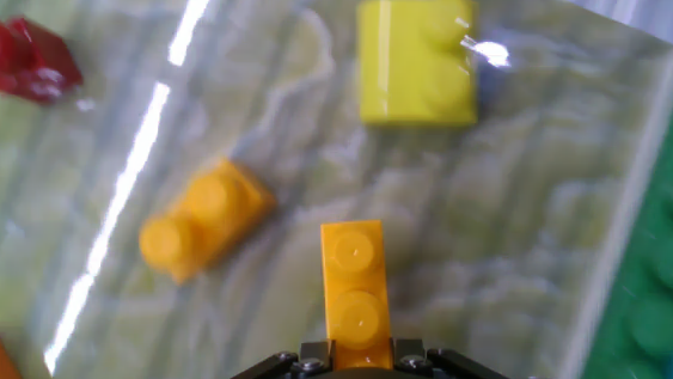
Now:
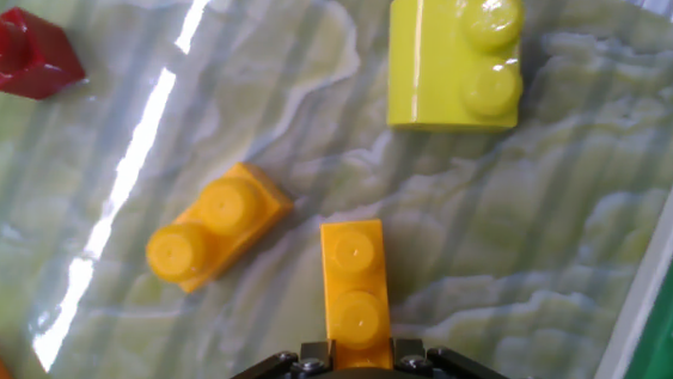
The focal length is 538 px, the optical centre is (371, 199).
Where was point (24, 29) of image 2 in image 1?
[28, 38]
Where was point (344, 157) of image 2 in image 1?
[323, 152]
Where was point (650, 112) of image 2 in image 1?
[601, 107]
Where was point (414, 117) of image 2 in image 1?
[384, 114]
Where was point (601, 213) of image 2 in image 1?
[560, 201]
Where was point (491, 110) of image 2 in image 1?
[450, 106]
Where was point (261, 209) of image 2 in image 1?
[246, 203]
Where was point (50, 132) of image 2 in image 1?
[51, 135]
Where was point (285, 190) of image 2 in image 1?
[268, 184]
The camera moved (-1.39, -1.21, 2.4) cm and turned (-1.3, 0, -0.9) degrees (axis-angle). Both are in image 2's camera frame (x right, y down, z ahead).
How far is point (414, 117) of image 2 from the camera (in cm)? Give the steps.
Same point in image 1: (384, 114)
Lens distortion: small
With the camera's turn undone = (384, 114) rotated by (1.3, 0, 0.9) degrees = (385, 102)
Shift in x = 385 - 414 = -29 px
Pixels from centre = 385 - 371 = 14 px
Depth = (focal length * move right - pixels from centre * move ahead) / shift = (538 * (-1.39) - 14 * 2.4) / (-29) = (-747.82 - 33.6) / (-29) = -781.42 / (-29) = 26.9 cm
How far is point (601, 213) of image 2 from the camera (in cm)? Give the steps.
Same point in image 1: (560, 201)
Lens distortion: small
With the camera's turn undone = (560, 201) rotated by (1.3, 0, 0.9) degrees = (560, 192)
Shift in x = 560 - 601 = -41 px
Pixels from centre = 560 - 371 = 189 px
Depth = (focal length * move right - pixels from centre * move ahead) / shift = (538 * (-1.39) - 189 * 2.4) / (-41) = (-747.82 - 453.6) / (-41) = -1201.42 / (-41) = 29.3 cm
